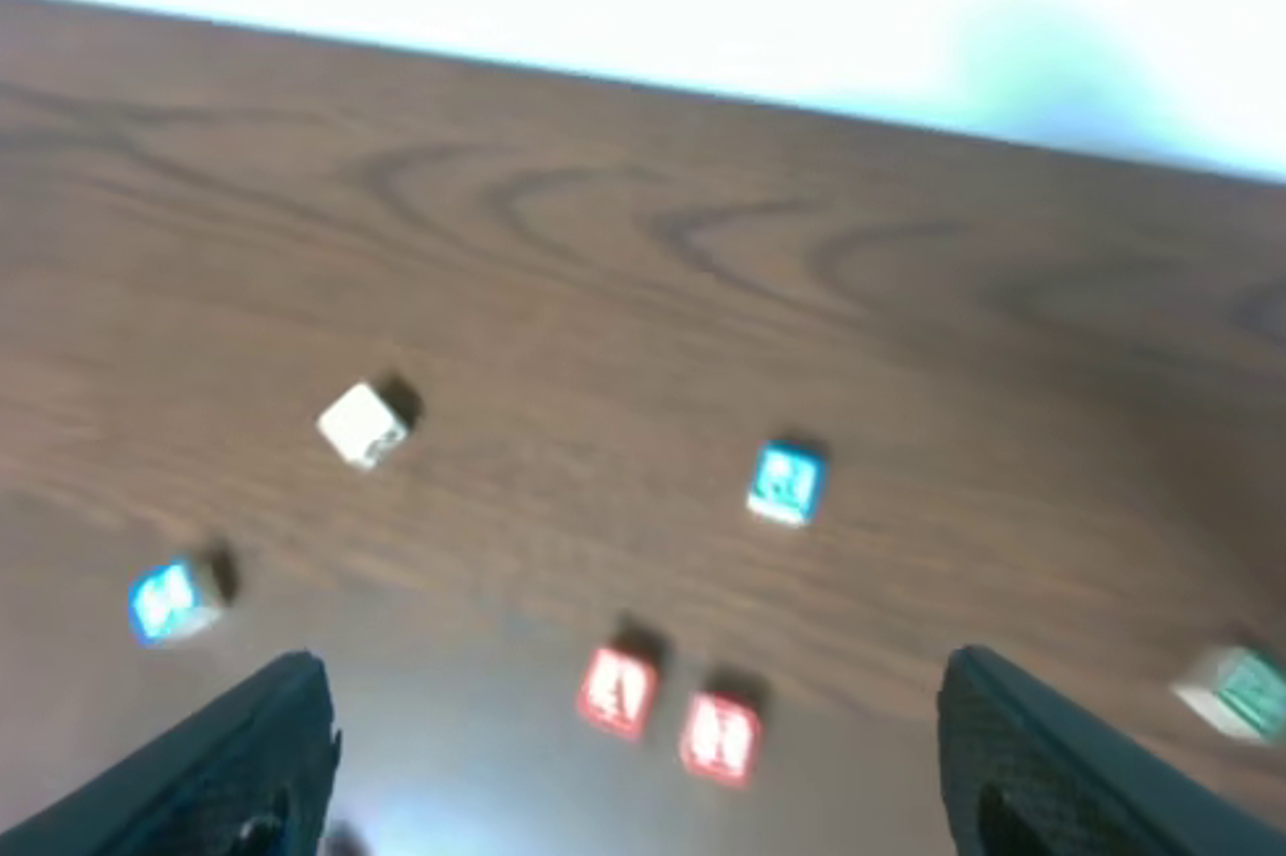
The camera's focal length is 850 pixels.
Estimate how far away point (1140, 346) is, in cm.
48.1
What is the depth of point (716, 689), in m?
0.440
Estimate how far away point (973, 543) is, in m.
0.454
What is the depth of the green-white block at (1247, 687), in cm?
40.5
